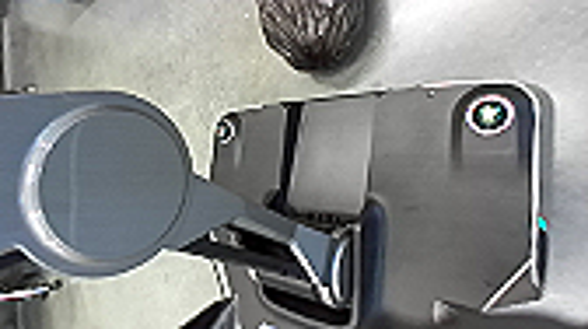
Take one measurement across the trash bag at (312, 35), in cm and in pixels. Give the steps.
Real size ~ 21.7 cm
Edges: (267, 35), (355, 35)
Size in the image = 355 - 267 = 88 px
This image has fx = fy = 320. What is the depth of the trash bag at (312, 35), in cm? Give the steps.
Distance from the camera = focal length * real size / size in the image = 320 * 21.7 / 88 = 78.9 cm
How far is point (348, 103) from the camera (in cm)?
64.3
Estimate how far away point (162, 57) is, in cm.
140.1
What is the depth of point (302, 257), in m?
0.445
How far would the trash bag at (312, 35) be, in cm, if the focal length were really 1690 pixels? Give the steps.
Distance from the camera = focal length * real size / size in the image = 1690 * 21.7 / 88 = 416.7 cm
